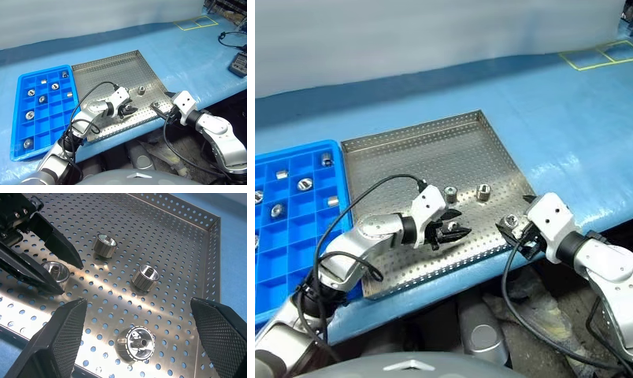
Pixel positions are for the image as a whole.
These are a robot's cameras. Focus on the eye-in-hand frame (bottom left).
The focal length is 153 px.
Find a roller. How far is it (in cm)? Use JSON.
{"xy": [139, 344], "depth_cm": 16.1}
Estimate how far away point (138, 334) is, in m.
0.176
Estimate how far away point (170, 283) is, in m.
0.259
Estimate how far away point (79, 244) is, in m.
0.253
